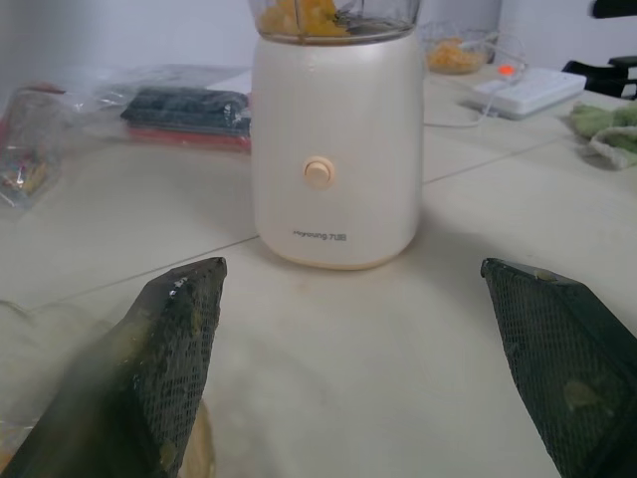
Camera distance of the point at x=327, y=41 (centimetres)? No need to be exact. 22 centimetres
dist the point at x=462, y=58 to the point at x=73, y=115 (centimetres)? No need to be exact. 62 centimetres
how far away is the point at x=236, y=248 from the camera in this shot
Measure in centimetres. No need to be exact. 32 centimetres
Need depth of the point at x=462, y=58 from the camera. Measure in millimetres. 688 millimetres
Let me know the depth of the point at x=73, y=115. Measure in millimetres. 456 millimetres
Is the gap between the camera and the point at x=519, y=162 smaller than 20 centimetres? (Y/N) N
